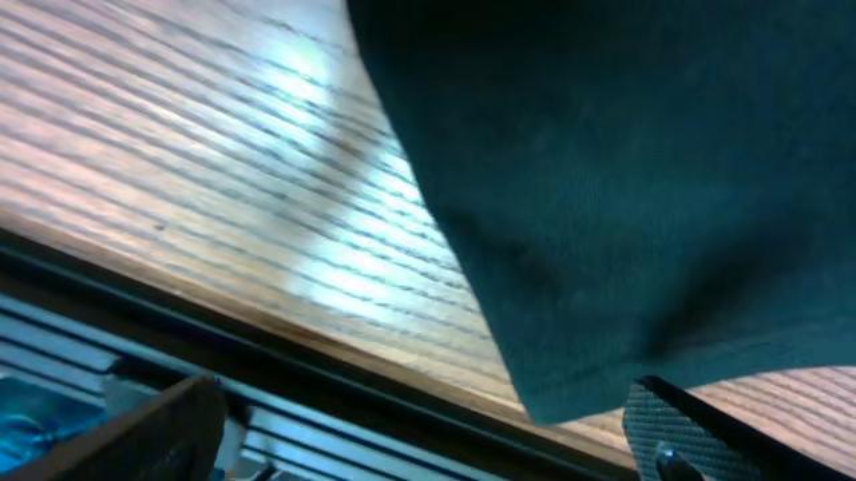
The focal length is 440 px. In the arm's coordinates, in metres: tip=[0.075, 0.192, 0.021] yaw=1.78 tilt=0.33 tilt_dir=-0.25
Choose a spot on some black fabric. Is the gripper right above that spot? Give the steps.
Black fabric: at (625, 131)
Where the gripper would land: (440, 296)
Error right in the picture ≈ 0.032 m
Error up in the picture ≈ 0.051 m
Picture right, in the arm's axes = (cos(yaw), sin(yaw)) = (cos(1.78), sin(1.78)) = (-0.208, 0.978)
Picture up, in the arm's axes = (-sin(yaw), cos(yaw)) = (-0.978, -0.208)
Move = error right × picture right + error up × picture up = 0.032 × (-0.208, 0.978) + 0.051 × (-0.978, -0.208) = (-0.057, 0.021) m
New position = tip + move = (0.075, 0.192) + (-0.057, 0.021) = (0.018, 0.213) m
Distance to move = √((-0.057)² + 0.021²) = 0.061 m
Lined up (within 0.02 m)? 0.061 ≥ 0.02, so no
